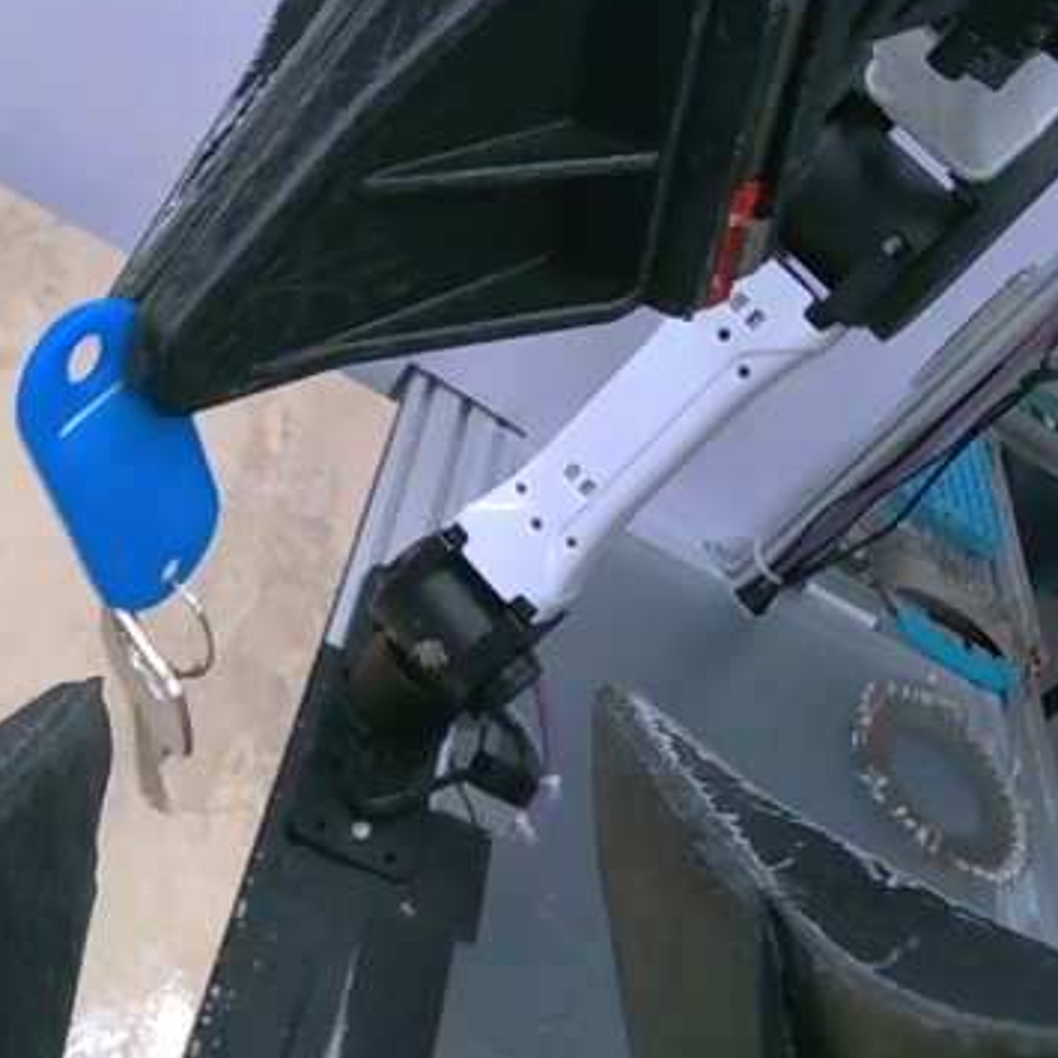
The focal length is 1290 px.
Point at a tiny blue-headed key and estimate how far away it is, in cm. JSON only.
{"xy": [120, 451], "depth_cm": 15.8}
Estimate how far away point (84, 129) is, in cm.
85.3
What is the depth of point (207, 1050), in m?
0.561
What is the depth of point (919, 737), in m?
0.946
